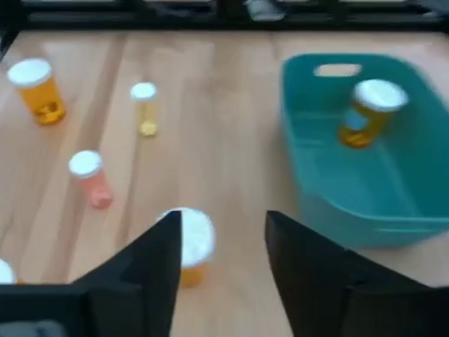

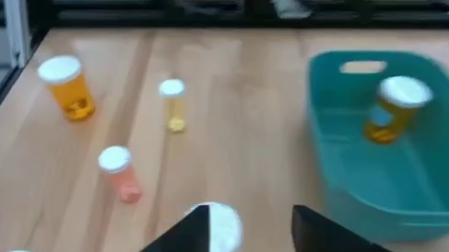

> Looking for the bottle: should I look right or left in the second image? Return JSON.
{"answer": "right"}
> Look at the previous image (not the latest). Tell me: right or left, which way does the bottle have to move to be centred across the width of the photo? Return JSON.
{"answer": "left"}
